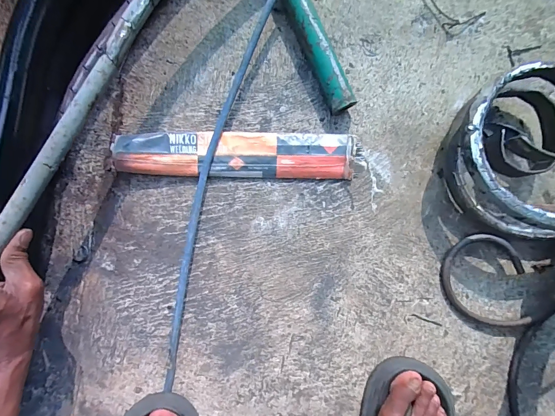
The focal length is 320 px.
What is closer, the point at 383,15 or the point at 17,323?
the point at 17,323

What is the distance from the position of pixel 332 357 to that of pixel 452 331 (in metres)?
0.160

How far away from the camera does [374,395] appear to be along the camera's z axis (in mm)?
412

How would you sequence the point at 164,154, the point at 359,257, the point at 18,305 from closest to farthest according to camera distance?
the point at 18,305 → the point at 164,154 → the point at 359,257

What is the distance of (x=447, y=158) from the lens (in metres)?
0.421

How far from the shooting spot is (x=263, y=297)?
41.8 centimetres

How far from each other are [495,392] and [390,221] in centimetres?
25.9

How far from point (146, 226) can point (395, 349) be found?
35.9cm

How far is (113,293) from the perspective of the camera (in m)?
0.399

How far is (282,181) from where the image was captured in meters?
0.423

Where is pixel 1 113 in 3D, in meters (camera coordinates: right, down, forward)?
(-0.281, -0.097, 0.306)

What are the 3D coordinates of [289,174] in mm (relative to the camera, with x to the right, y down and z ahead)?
(14, -44, 419)

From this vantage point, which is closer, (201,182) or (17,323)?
(17,323)

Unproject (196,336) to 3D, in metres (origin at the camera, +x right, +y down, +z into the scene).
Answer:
(-0.105, 0.165, 0.409)

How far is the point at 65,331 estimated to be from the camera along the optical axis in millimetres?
390

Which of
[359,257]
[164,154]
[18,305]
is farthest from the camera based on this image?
[359,257]

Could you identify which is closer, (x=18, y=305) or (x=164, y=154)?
(x=18, y=305)

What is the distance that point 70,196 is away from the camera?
0.397 m

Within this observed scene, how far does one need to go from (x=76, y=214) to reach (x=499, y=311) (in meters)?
0.565

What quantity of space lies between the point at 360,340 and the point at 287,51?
1.280 ft

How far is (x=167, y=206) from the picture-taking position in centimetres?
40.9

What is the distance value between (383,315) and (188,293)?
25.4 centimetres

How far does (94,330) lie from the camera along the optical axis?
395mm
